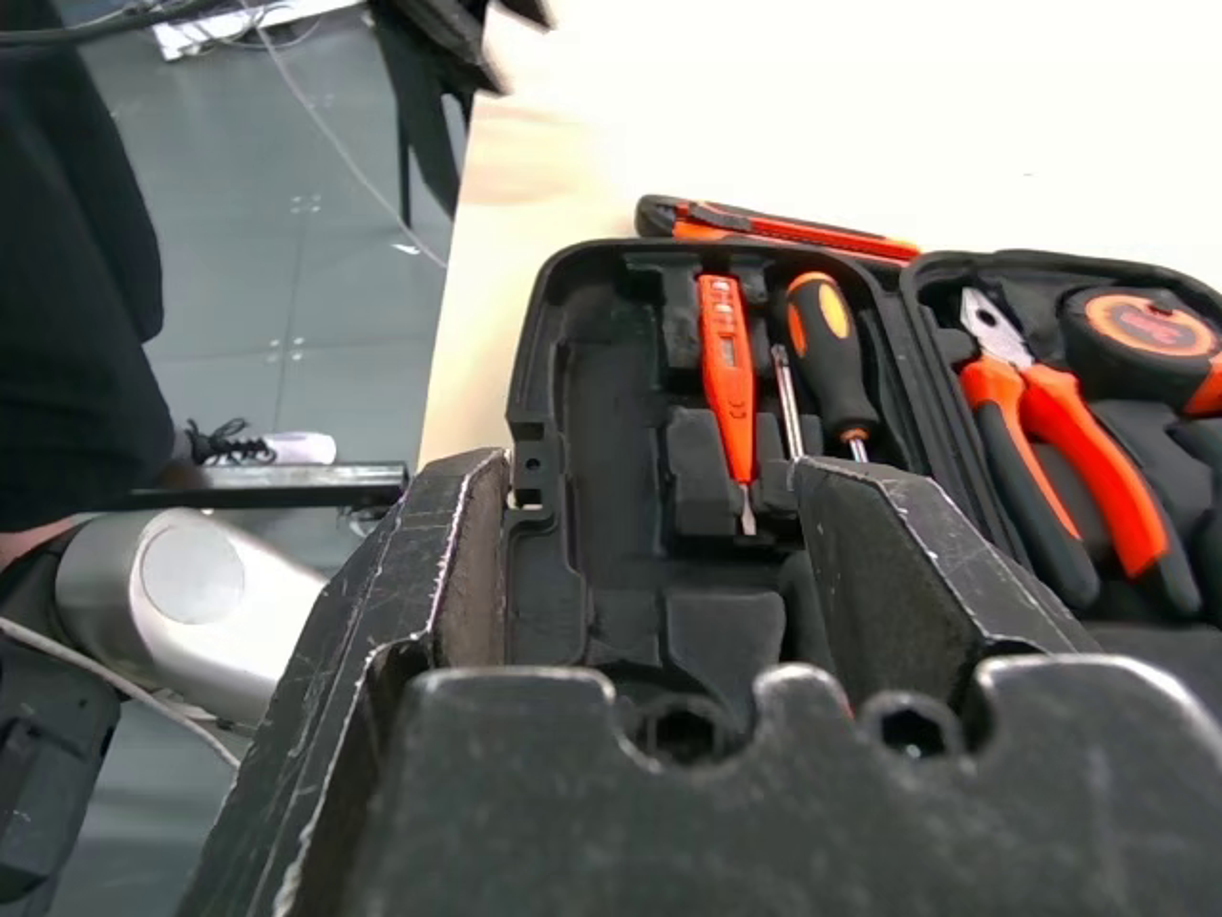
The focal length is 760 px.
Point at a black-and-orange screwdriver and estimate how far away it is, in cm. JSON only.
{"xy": [823, 356], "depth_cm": 28.3}
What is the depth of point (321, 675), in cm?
6.4
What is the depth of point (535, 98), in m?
0.460
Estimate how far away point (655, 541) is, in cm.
24.9
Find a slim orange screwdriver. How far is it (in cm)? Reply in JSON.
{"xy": [722, 363], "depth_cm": 27.9}
